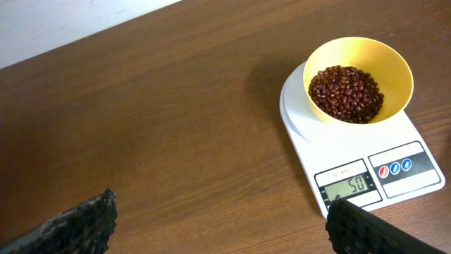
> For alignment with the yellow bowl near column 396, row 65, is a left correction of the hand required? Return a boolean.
False
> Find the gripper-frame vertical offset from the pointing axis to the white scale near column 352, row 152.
Down by 8.9 centimetres
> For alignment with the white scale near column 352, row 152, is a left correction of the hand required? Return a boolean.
False
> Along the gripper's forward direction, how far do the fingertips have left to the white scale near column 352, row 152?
18.3 centimetres
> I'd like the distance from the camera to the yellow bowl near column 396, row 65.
27.3 centimetres
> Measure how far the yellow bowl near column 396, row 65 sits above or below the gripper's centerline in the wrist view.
Up by 1.9 centimetres
